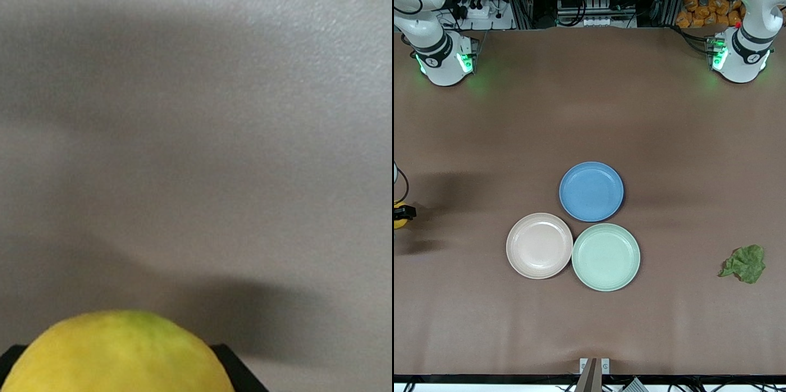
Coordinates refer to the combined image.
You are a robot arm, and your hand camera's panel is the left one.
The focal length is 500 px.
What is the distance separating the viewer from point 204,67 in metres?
0.145

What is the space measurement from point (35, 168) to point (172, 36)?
0.059m

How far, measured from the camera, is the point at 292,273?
0.163 meters

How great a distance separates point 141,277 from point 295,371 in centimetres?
6.2

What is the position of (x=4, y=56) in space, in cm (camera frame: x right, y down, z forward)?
(-5.8, -4.2, 14.3)

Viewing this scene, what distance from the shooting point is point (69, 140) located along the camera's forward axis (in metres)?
0.150

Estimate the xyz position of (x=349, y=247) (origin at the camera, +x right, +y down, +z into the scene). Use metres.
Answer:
(0.048, 0.016, 0.160)

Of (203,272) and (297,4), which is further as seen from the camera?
(203,272)

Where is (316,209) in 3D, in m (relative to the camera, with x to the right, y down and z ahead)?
(0.037, 0.004, 0.157)

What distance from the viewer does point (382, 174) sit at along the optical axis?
15.4 centimetres

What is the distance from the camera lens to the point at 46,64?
14.4cm

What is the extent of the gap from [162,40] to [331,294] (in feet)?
0.315

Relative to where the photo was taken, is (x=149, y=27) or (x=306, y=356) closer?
(x=149, y=27)

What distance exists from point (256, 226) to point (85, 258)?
0.057 meters

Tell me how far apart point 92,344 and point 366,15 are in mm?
114

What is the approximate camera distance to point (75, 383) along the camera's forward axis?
10.5 centimetres

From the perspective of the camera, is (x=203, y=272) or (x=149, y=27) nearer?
(x=149, y=27)

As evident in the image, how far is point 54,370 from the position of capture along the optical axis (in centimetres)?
10.9

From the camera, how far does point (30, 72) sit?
145 millimetres

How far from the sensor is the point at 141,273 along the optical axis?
0.535ft

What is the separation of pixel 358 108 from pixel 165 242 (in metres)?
0.071
